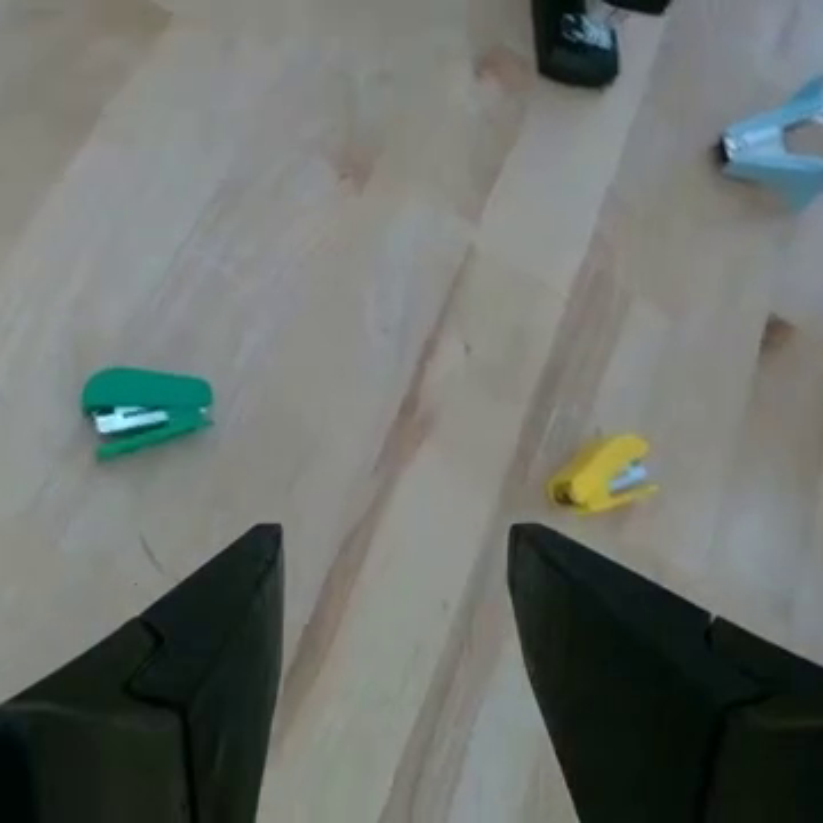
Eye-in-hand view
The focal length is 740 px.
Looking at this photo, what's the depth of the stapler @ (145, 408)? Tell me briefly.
The range from the camera to the stapler @ (145, 408) is 22.5 cm.
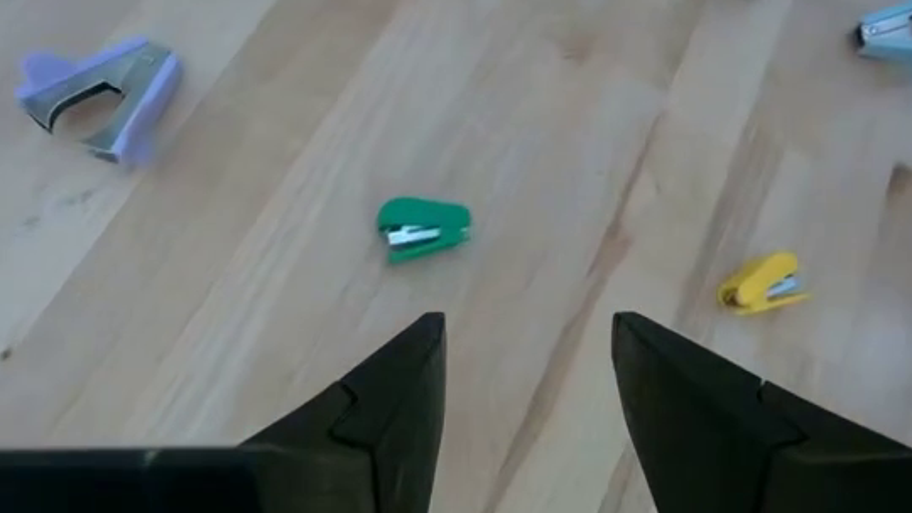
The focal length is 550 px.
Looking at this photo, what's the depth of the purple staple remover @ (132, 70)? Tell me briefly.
The range from the camera to the purple staple remover @ (132, 70) is 21.7 cm.
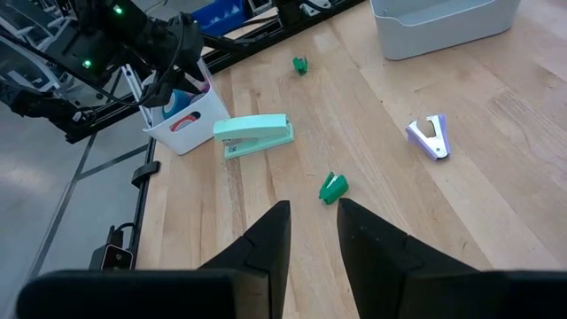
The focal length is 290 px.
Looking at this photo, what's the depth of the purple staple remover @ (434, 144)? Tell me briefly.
The range from the camera to the purple staple remover @ (434, 144) is 33.3 cm.
